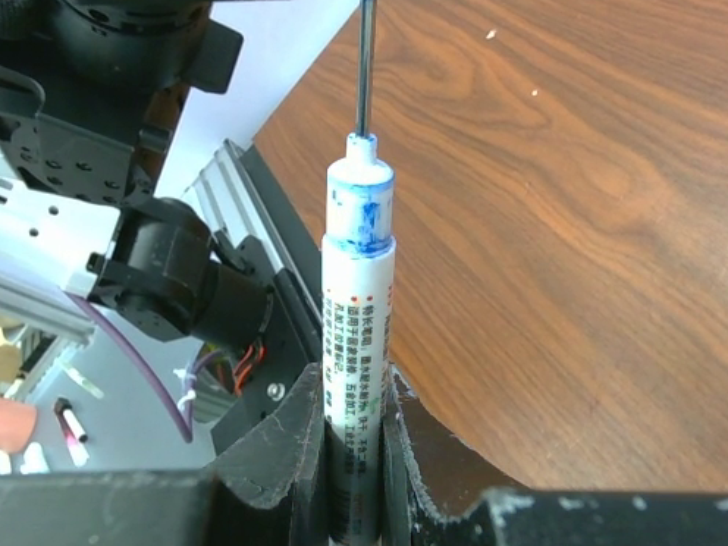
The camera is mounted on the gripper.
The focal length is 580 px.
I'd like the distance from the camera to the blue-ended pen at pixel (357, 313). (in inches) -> 3.5 inches from the camera.
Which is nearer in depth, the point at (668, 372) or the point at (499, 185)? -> The point at (668, 372) is nearer.
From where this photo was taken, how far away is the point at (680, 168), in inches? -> Roughly 12.0 inches.
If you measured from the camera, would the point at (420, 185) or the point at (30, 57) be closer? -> The point at (30, 57) is in front.
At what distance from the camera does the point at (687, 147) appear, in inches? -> 12.1 inches from the camera.
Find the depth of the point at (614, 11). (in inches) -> It's roughly 15.1 inches from the lens.
